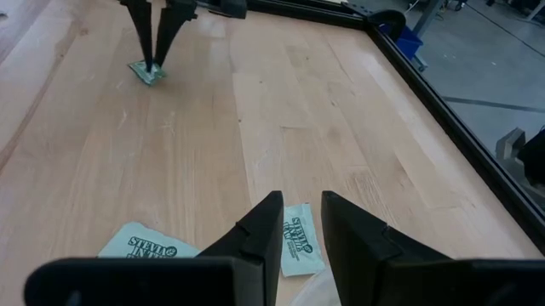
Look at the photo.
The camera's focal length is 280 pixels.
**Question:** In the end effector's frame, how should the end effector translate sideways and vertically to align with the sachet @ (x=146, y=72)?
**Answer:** Left 15.6 centimeters, up 3.4 centimeters.

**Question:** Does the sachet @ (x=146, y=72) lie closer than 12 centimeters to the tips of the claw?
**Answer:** No.

